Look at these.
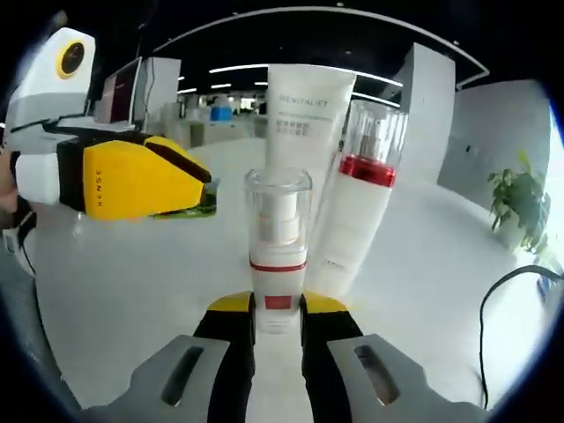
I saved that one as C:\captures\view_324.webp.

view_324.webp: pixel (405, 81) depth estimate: 73.5 in
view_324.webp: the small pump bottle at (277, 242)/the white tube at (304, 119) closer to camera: The small pump bottle
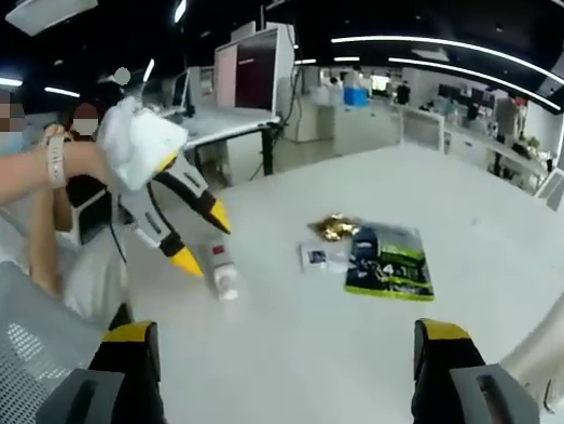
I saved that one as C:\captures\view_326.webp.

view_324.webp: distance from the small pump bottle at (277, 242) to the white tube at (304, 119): 3.2 in
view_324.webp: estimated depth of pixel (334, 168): 4.6 in
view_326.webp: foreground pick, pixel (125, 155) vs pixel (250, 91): Pixel (125, 155)
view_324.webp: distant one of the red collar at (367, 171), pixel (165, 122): Pixel (165, 122)
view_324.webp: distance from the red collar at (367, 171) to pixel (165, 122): 165.7 in
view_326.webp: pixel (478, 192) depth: 19.6 in
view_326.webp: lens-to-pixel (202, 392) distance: 5.9 in
